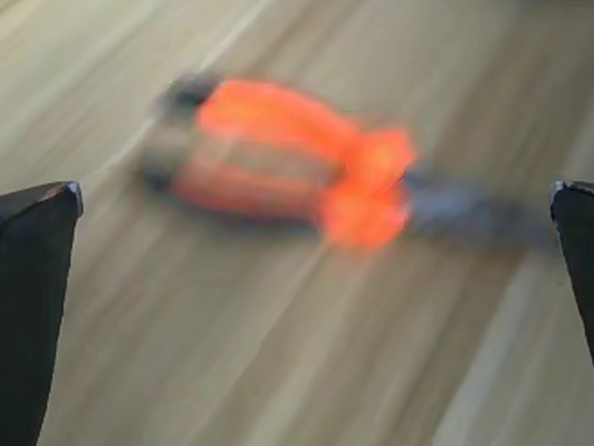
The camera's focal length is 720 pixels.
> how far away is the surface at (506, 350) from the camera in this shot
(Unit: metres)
0.232 metres
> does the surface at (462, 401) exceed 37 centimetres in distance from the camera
no
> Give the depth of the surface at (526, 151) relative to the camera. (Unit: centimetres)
27.3 centimetres
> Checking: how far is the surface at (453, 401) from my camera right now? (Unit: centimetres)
22.3 centimetres
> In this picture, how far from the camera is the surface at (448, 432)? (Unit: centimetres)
21.8 centimetres
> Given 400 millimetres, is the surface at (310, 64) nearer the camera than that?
yes
